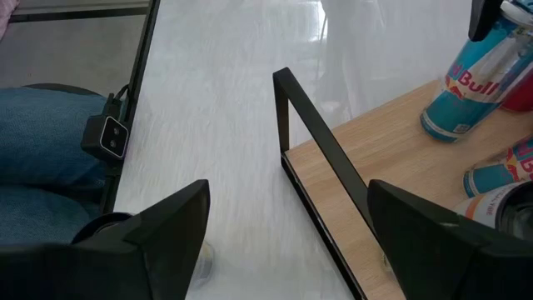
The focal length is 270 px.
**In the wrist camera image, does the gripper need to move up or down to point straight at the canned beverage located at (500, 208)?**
down

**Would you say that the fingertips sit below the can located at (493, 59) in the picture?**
yes

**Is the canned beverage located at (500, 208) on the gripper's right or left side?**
right

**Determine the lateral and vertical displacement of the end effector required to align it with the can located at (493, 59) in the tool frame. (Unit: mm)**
165 to the right, 48 up

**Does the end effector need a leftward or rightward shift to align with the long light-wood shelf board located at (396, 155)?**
right

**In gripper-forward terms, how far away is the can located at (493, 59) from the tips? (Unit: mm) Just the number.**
124

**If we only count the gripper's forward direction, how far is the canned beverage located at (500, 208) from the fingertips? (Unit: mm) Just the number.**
13

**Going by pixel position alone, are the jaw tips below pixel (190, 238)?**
no

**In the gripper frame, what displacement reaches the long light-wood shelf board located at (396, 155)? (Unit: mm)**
127 to the right, 50 down, 168 forward

